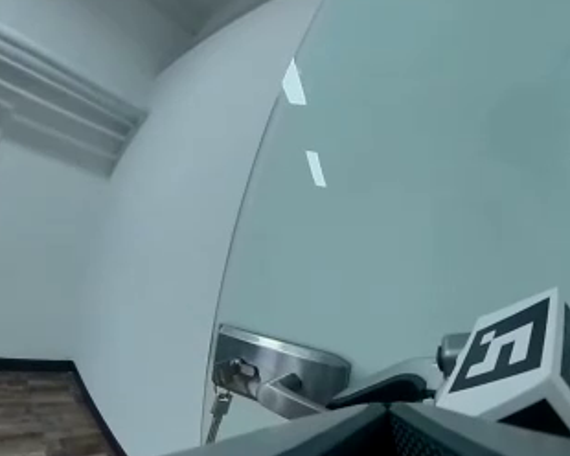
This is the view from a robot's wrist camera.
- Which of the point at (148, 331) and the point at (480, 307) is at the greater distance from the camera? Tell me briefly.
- The point at (148, 331).
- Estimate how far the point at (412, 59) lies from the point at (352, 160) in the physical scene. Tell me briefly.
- The distance is about 27.3 cm.
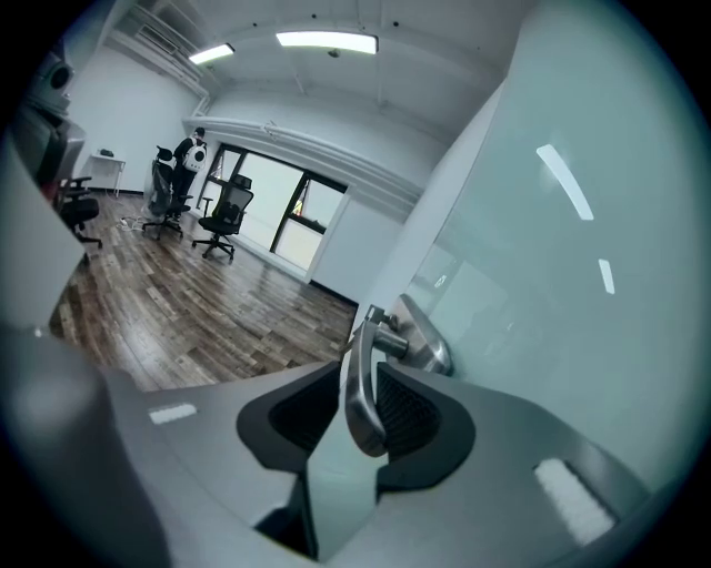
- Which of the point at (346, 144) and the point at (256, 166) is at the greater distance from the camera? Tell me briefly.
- The point at (256, 166).
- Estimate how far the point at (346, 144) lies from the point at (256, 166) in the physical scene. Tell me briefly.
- The distance is about 191.3 cm.
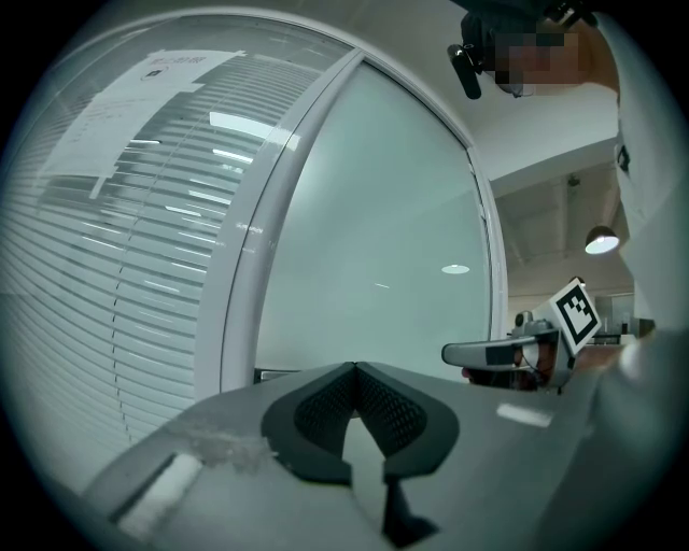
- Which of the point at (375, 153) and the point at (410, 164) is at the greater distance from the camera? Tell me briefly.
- The point at (410, 164).
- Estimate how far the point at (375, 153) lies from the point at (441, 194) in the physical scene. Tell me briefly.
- The distance is about 29.3 cm.
